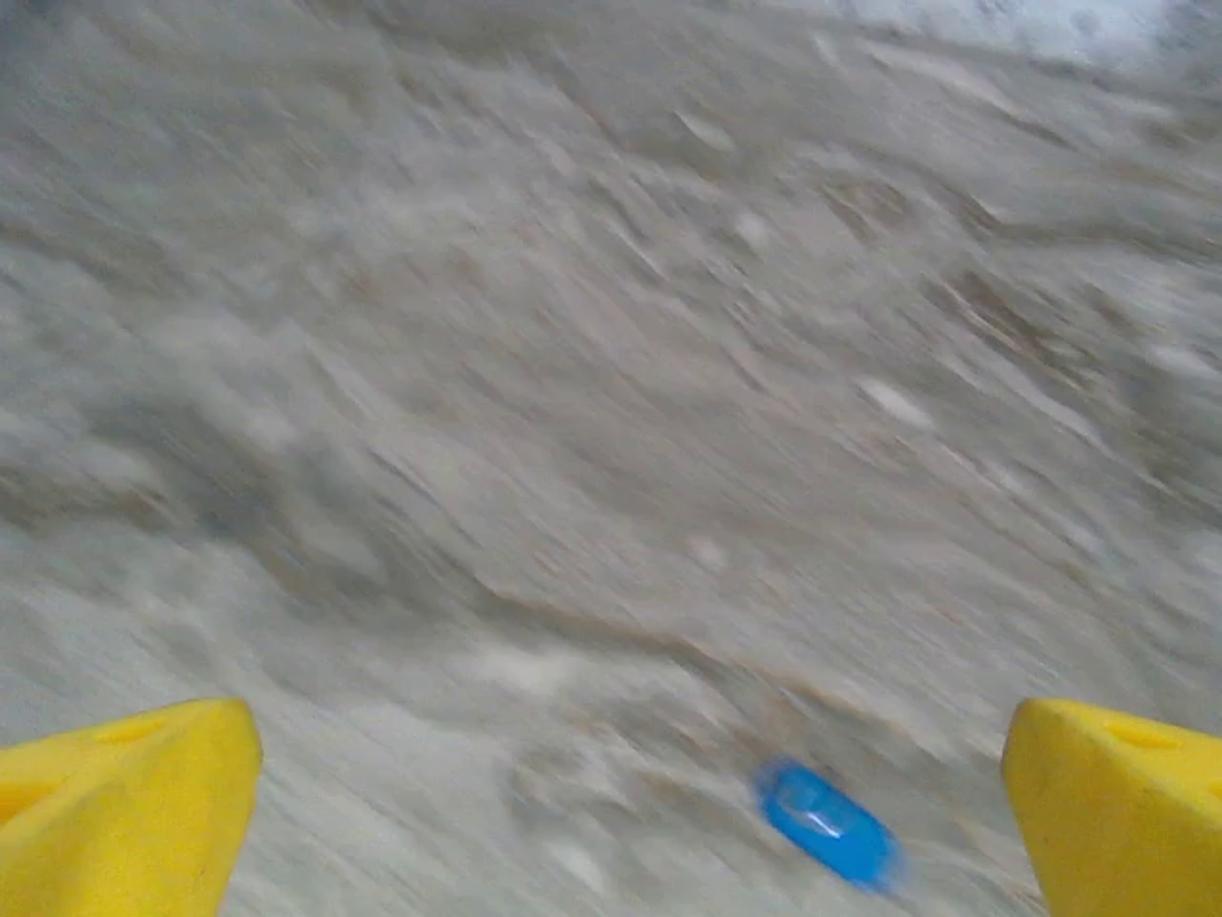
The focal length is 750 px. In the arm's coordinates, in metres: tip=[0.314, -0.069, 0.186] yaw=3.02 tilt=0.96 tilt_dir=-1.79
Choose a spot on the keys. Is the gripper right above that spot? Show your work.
Keys: pixel (825, 828)
Where the gripper would land: (562, 822)
Offset right in the picture ≈ 0.086 m
Offset up in the picture ≈ -0.002 m
Picture right, in the arm's axes = (cos(yaw), sin(yaw)) = (cos(3.02), sin(3.02)) = (-0.993, 0.121)
Picture up, in the arm's axes = (-sin(yaw), cos(yaw)) = (-0.121, -0.993)
Move = offset right * picture right + offset up * picture up = 0.086 * (-0.993, 0.121) + (-0.002) * (-0.121, -0.993) = (-0.085, 0.012) m
New position = tip + move = (0.314, -0.069) + (-0.085, 0.012) = (0.229, -0.057) m
Length of the move = sqrt((-0.085)^2 + 0.012^2) = 0.086 m
Lined up (within 0.02 m)? 0.086 >= 0.02, so no
